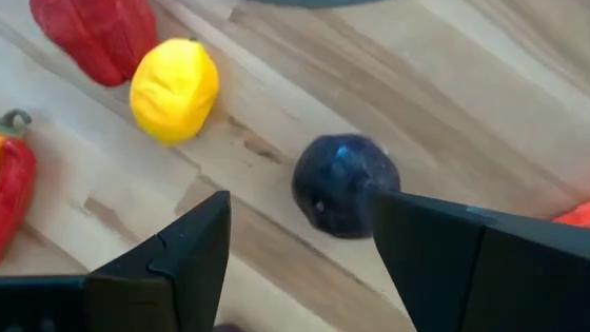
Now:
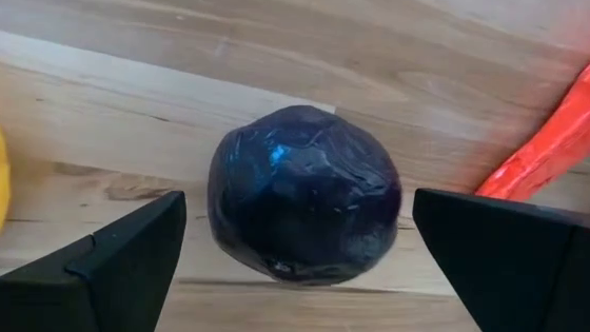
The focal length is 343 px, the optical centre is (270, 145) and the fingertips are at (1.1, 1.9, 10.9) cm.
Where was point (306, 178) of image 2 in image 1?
[351, 167]
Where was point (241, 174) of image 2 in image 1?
[319, 155]
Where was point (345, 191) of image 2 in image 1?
[365, 179]
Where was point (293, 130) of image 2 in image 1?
[353, 143]
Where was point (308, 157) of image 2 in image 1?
[355, 158]
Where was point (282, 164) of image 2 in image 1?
[342, 157]
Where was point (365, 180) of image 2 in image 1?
[377, 179]
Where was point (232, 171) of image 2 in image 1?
[315, 152]
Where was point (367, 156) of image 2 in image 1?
[385, 169]
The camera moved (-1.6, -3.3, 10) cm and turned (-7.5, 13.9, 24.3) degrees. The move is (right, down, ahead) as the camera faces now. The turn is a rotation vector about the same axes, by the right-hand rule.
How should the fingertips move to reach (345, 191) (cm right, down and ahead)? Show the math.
Match in image 1: (365, 179)
Lens distortion: small
Without the rotation = (365, 179) rotated by (7.5, -13.9, -24.3) degrees = (278, 111)
Disparity in y = 111 - 191 = -80 px
Pixels from centre = 111 - 145 = -34 px
Depth = (focal length × move down - pixels from centre × move ahead) / disparity = (343 × (-3.3) - (-34) × 10) / (-80) = (-1131.9 - (-340)) / (-80) = -791.9 / (-80) = 9.9 cm
Right of the camera = (x - centre x) × depth / focal length = (345 - 270) × 9.9 / 343 = 2.2 cm
Down from the camera = (y - centre y) × depth / focal length = (191 - 145) × 9.9 / 343 = 1.3 cm
Offset = (right, down, depth) - fingertips = (2.2, 1.3, 9.9) - (1.1, 1.9, 10.9) = (1.1, -0.6, -1.0) cm
Between the fingers? yes
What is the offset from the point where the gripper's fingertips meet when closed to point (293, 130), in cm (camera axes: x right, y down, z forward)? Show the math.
Match in image 1: (353, 143)
Lens distortion: small
Without the rotation = (353, 143) rotated by (7.5, -13.9, -24.3) degrees = (254, 83)
Disparity in y = 83 - 130 = -47 px
Pixels from centre = 83 - 145 = -62 px
Depth = (focal length × move down - pixels from centre × move ahead) / disparity = (343 × (-3.3) - (-62) × 10) / (-47) = (-1131.9 - (-620)) / (-47) = -511.9 / (-47) = 10.9 cm
Right of the camera = (x - centre x) × depth / focal length = (293 - 270) × 10.9 / 343 = 0.7 cm
Down from the camera = (y - centre y) × depth / focal length = (130 - 145) × 10.9 / 343 = -0.5 cm
Offset = (right, down, depth) - fingertips = (0.7, -0.5, 10.9) - (1.1, 1.9, 10.9) = (-0.4, -2.4, 0.0) cm
Between the fingers? no
